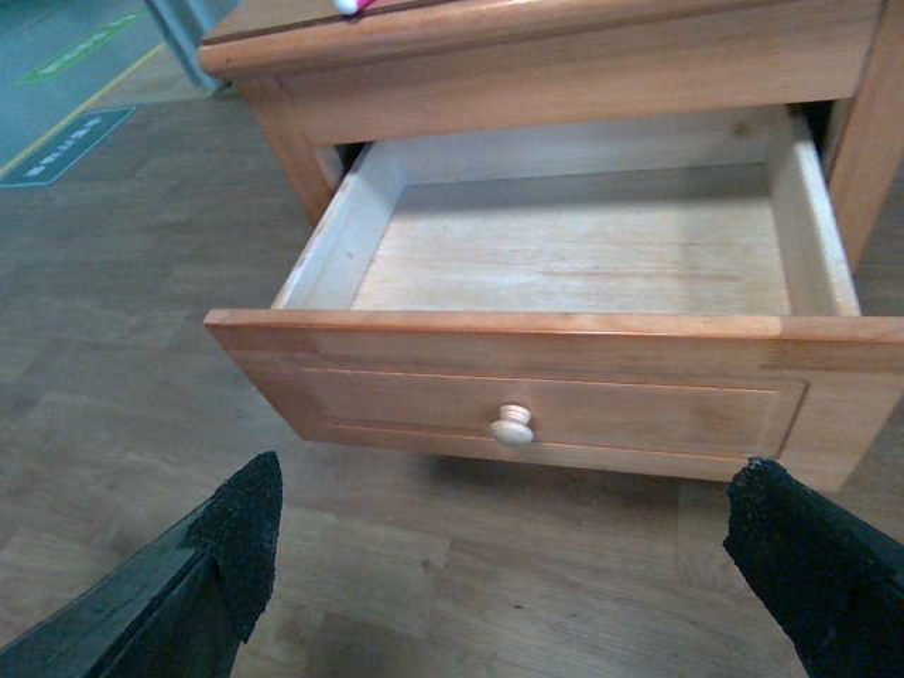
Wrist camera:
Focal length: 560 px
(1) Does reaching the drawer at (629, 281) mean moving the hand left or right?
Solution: right
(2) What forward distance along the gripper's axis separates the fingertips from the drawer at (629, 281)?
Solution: approx. 31.5 centimetres
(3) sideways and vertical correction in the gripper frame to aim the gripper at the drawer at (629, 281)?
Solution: right by 12.4 centimetres / down by 10.0 centimetres
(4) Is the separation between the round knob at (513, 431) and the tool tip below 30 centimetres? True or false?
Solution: true
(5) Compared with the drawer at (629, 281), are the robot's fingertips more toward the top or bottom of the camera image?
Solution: bottom
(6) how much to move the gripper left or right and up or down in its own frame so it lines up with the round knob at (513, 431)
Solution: right by 2.6 centimetres / down by 13.3 centimetres
